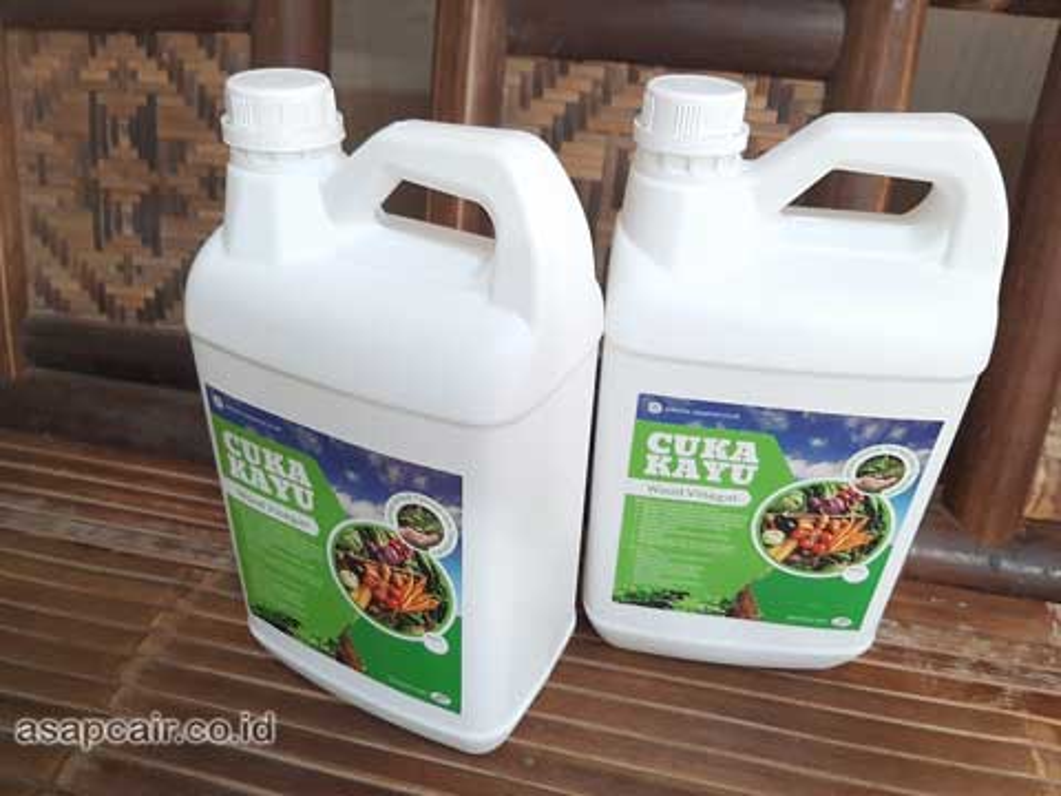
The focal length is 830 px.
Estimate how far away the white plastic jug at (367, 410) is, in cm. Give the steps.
Edge pixels: (427, 120), (375, 717)
Physical span ≈ 30.1 cm
Span in the image = √((427 − 375)² + (717 − 120)²) = 599 px
Depth = focal length × physical span / span in the image = 830 × 30.1 / 599 = 41.7 cm
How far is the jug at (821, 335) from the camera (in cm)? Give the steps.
Edge pixels: (836, 111), (747, 667)
Physical span ≈ 30.1 cm
Span in the image = √((836 − 747)² + (667 − 111)²) = 563 px
Depth = focal length × physical span / span in the image = 830 × 30.1 / 563 = 44.4 cm
